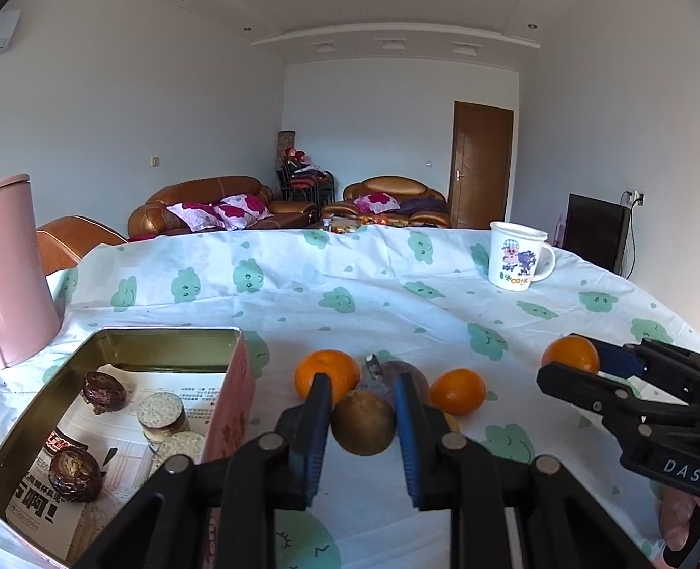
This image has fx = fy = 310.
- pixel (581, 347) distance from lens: 5.2 in
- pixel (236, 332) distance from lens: 8.7 in
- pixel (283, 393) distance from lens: 8.9 in
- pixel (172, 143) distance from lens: 98.4 in
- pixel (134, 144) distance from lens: 80.6 in
